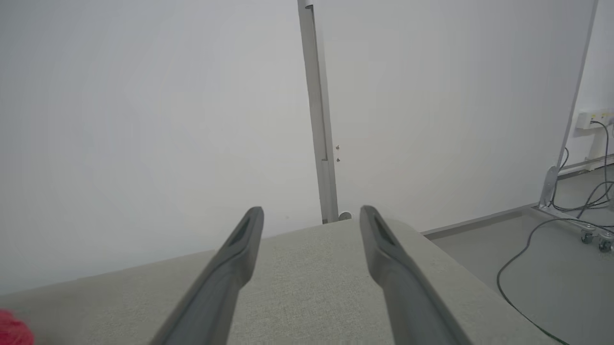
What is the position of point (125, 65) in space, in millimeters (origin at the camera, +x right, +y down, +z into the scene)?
(-366, -218, 466)

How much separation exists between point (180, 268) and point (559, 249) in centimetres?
111.6

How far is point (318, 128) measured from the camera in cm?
65.3

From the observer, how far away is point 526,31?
0.690 m

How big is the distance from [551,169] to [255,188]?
111.4cm

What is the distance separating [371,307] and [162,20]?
622 mm

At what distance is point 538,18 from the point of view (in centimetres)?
68.3

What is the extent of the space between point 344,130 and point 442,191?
0.435m

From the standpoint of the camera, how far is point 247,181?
1.955ft

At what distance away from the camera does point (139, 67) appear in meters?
0.473

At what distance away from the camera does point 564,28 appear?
0.708 m

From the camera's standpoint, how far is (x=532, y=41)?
0.703 meters

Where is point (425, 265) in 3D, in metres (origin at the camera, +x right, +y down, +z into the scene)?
(0.184, 0.144, 0.363)

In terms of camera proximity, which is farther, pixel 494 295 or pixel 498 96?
pixel 498 96

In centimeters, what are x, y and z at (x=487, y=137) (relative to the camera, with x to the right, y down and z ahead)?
(61.7, -12.0, 79.2)

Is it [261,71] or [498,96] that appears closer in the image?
[261,71]

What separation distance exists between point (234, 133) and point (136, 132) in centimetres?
20.5

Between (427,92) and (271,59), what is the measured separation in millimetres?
482

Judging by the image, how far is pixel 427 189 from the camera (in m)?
0.810

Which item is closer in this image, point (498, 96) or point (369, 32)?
point (369, 32)

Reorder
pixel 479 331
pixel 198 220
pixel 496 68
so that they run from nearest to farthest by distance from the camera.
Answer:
pixel 479 331 < pixel 198 220 < pixel 496 68

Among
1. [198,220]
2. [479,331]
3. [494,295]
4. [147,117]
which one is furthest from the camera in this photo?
[198,220]

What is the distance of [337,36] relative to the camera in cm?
60.0
